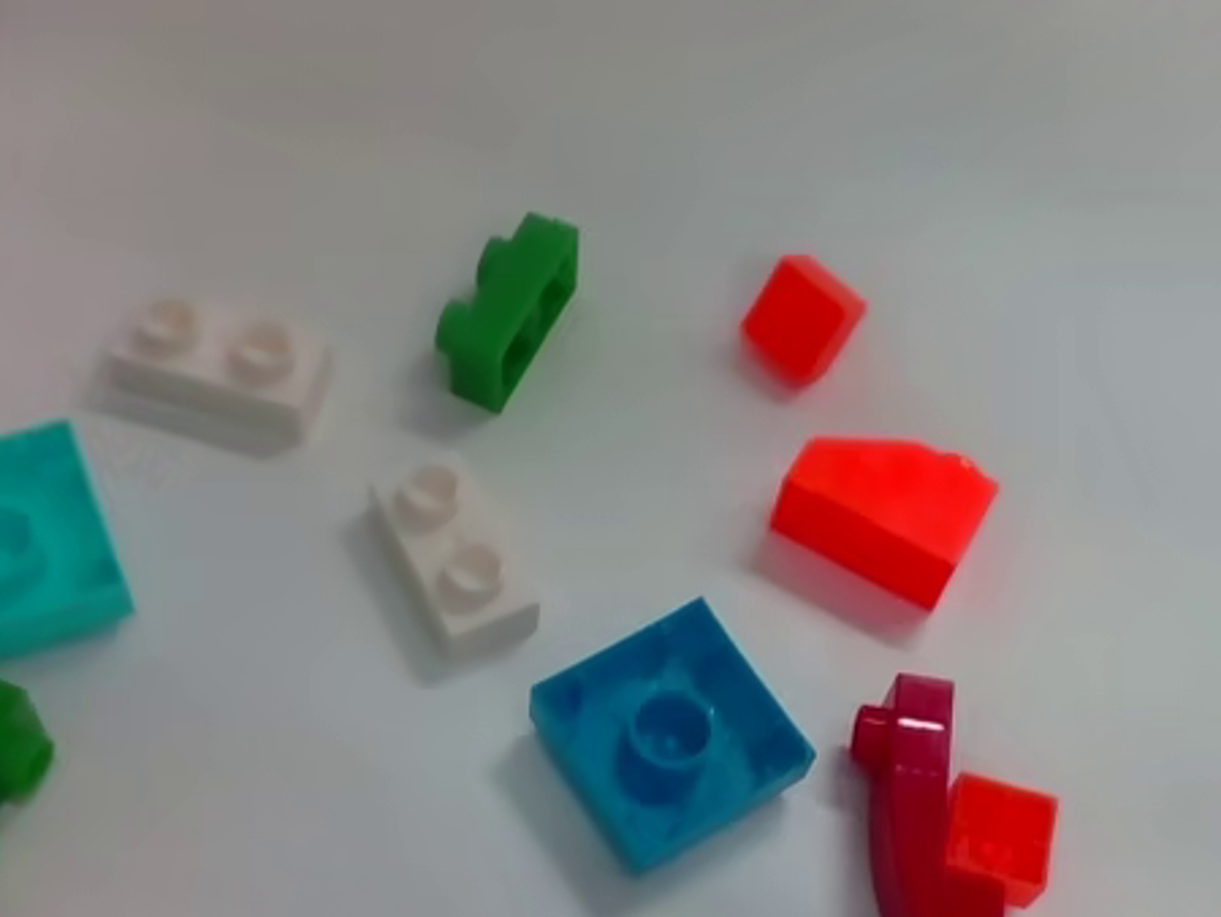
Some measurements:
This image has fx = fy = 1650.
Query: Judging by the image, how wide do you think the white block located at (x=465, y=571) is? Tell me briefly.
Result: The white block located at (x=465, y=571): about 1.7 cm.
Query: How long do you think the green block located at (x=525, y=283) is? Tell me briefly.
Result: About 3.5 cm, I think.
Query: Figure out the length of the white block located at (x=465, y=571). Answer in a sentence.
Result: It's 3.1 cm long.
